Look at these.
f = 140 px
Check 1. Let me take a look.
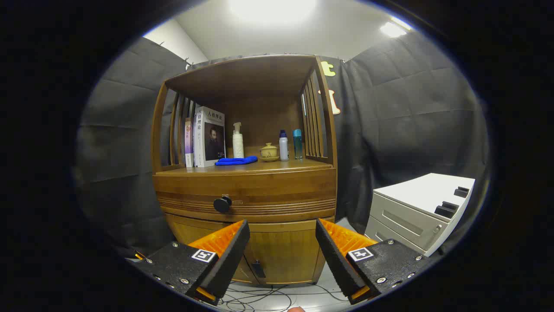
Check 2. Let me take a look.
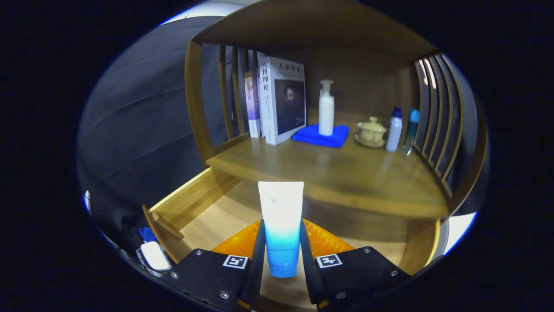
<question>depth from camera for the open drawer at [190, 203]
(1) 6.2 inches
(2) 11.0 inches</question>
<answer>(2) 11.0 inches</answer>
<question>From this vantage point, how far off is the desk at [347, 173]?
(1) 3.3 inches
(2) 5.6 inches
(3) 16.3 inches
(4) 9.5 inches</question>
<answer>(4) 9.5 inches</answer>
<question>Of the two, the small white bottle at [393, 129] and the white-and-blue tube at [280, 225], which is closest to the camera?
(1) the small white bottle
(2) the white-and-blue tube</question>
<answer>(2) the white-and-blue tube</answer>
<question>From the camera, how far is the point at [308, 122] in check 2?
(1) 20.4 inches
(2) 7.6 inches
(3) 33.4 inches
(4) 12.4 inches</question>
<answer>(1) 20.4 inches</answer>
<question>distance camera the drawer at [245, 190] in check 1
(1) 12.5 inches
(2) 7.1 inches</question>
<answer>(1) 12.5 inches</answer>
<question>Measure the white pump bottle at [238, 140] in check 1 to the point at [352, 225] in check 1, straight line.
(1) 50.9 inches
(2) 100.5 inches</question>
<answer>(1) 50.9 inches</answer>
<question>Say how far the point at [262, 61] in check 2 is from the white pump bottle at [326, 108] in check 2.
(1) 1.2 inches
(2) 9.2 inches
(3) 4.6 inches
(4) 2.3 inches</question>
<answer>(2) 9.2 inches</answer>
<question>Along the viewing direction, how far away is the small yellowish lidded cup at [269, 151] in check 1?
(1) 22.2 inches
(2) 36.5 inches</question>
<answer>(1) 22.2 inches</answer>
